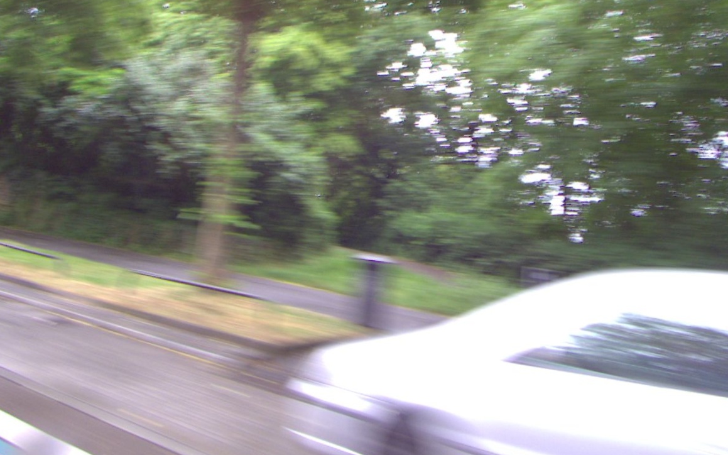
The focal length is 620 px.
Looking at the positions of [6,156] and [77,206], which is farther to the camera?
[6,156]

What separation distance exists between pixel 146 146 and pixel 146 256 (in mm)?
3311

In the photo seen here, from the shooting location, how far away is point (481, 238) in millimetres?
18189

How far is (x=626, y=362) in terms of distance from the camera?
4179 millimetres

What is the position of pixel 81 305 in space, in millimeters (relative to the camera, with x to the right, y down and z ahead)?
(-4017, 1076, 9112)

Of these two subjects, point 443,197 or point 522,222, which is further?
point 443,197

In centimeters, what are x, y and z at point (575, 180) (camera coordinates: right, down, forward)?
(504, -107, 1447)

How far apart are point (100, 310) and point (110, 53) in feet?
21.6

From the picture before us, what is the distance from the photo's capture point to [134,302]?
359 inches

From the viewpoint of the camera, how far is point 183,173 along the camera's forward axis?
2139 centimetres

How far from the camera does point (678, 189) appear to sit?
15554 millimetres

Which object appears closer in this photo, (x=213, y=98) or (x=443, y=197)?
(x=213, y=98)

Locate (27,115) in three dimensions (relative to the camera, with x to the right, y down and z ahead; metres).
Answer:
(-11.18, -3.58, 21.54)

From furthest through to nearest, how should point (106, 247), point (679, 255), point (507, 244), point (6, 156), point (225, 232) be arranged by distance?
point (6, 156), point (106, 247), point (507, 244), point (679, 255), point (225, 232)

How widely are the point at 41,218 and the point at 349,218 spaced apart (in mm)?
15558

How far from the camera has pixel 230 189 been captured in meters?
9.50

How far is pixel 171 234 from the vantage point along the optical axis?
17821 millimetres

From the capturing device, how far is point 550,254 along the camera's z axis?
15.6m

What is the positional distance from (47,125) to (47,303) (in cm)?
1259

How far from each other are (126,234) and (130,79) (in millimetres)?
4304

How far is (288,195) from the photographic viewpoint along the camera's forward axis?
16.8 metres

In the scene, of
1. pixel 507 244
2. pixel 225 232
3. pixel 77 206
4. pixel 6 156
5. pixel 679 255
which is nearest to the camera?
pixel 225 232

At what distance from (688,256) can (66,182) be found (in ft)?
65.3
